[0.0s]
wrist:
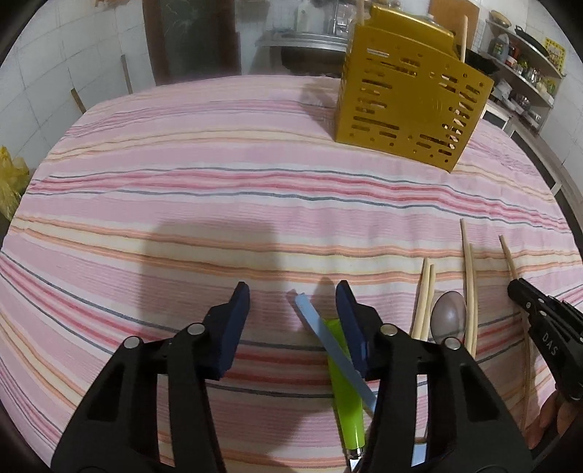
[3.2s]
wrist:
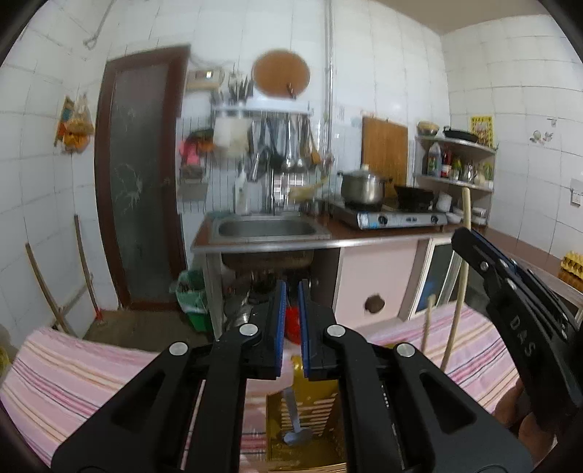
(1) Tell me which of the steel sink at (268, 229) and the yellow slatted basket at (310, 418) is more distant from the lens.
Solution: the steel sink
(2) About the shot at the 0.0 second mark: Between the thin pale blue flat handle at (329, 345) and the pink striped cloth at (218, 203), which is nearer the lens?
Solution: the thin pale blue flat handle
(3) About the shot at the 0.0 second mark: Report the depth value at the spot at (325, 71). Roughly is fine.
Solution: 83 cm
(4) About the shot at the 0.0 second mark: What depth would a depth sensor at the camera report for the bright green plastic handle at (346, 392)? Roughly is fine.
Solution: 9 cm
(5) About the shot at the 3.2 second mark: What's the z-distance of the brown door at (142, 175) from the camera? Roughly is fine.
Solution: 117 cm
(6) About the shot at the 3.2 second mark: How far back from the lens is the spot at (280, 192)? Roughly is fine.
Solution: 134 cm
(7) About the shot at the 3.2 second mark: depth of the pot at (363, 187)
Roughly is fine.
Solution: 110 cm
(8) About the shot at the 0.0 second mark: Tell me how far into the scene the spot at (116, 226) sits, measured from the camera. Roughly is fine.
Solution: 15 cm
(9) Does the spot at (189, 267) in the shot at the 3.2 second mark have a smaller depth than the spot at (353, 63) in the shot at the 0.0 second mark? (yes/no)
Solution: no
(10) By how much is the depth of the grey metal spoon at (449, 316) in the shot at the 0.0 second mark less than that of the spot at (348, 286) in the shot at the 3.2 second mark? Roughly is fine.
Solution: 96 cm
